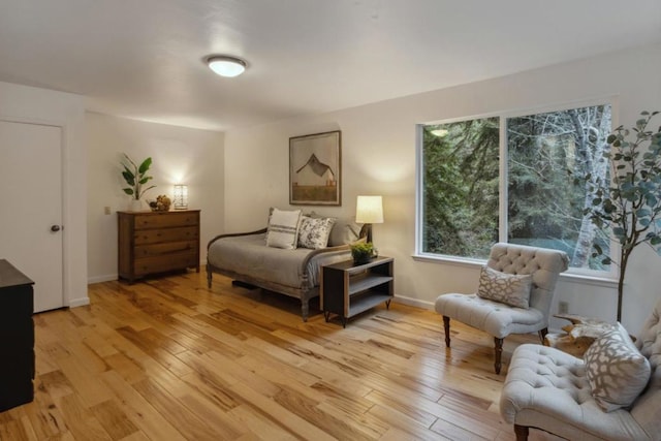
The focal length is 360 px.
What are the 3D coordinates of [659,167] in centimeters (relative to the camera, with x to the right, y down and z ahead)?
(219, -35, 240)

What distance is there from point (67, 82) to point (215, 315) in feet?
8.75

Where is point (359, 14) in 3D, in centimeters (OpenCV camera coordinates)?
(18, -124, 218)

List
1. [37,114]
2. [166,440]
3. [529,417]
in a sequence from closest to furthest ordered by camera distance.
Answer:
[529,417], [166,440], [37,114]

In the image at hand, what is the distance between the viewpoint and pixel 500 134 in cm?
344

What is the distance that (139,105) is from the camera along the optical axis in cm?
441

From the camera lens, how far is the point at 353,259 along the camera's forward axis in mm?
3709

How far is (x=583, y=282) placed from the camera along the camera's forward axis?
2.97m

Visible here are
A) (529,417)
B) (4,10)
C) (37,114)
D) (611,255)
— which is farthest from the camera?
(37,114)

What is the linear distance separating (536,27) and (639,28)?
0.69m

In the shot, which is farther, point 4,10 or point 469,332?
point 469,332

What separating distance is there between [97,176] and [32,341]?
132 inches

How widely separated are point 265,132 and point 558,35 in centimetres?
399

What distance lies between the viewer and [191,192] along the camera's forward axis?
5.95 meters

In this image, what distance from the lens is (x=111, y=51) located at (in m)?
2.73

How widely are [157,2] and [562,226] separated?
3447mm

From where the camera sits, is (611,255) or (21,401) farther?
(611,255)

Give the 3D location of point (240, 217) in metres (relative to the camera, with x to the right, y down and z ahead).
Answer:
(-1.53, -0.05, 6.12)

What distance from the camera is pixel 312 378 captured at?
96.1 inches

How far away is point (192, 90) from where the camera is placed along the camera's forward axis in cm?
375

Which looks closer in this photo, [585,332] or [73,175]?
[585,332]

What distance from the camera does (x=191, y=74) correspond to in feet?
10.7

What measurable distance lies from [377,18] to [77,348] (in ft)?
10.8
